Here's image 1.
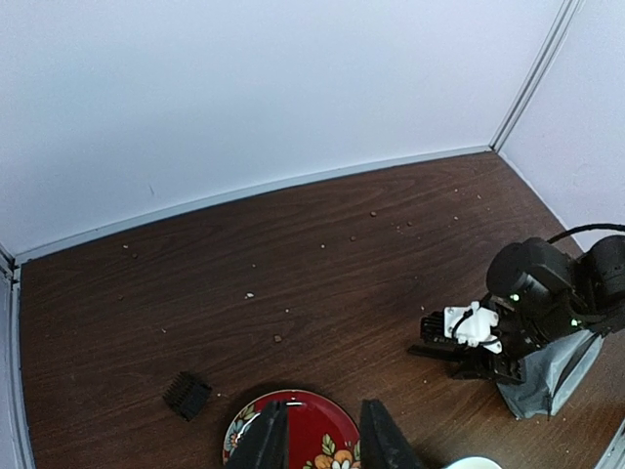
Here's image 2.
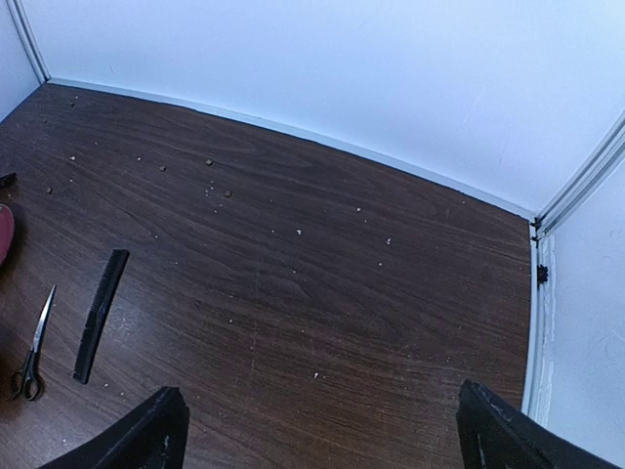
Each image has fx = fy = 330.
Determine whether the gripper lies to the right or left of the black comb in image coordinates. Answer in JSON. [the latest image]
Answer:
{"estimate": "right"}
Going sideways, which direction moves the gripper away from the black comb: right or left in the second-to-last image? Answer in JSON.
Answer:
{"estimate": "right"}
